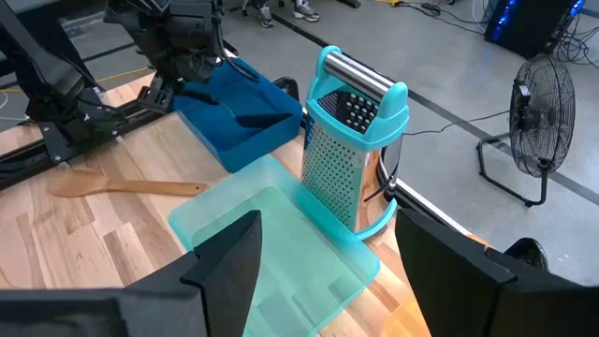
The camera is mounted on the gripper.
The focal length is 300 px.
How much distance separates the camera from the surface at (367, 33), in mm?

2678 millimeters

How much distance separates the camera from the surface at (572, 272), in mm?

1278 millimeters

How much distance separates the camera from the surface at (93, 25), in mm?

2765 millimeters

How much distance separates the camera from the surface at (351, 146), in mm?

342 millimeters

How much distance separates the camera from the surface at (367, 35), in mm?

2653 millimeters

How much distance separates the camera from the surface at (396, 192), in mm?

506 millimeters

